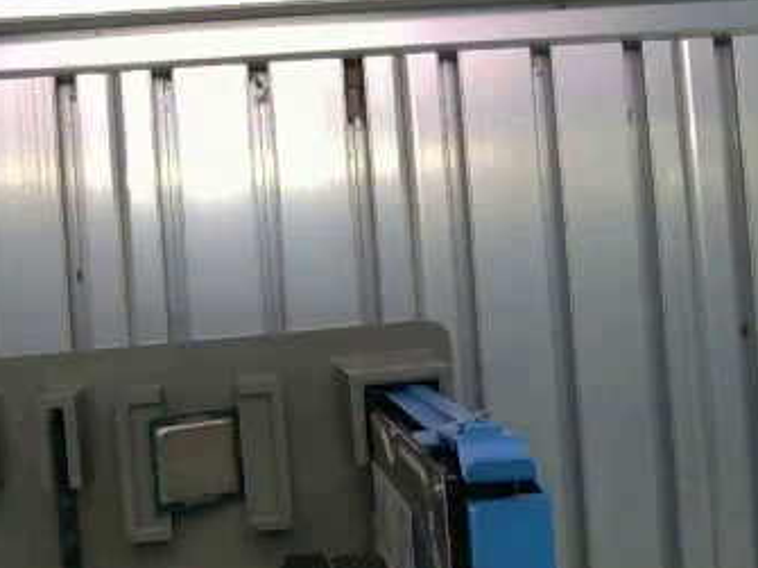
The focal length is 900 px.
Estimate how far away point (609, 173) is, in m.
0.381
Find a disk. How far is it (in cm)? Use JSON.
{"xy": [478, 519], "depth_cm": 21.3}
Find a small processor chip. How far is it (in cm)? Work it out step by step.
Pixel: (197, 465)
Endpoints: (193, 418), (201, 506)
Span in the image = √((201 - 193)² + (506 - 418)²) = 88 px
Real span ≈ 3.5 cm
Distance from the camera = focal length · real span / span in the image = 900 · 3.5 / 88 = 35.8 cm
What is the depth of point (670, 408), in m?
0.381
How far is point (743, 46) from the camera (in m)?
0.384
